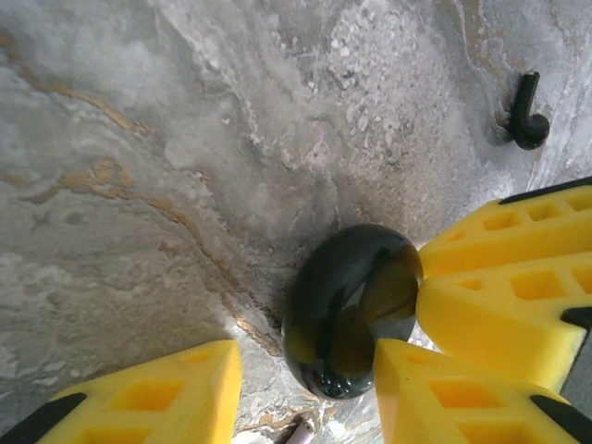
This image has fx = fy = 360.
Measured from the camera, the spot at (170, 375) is 6.9 centimetres away.
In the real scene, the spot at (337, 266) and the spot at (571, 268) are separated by 5.5 centimetres, point to point.
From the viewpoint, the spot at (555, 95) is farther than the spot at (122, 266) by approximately 11.5 centimetres.
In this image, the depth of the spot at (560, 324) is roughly 7.2 centimetres.
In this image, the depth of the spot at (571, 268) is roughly 8.5 centimetres.
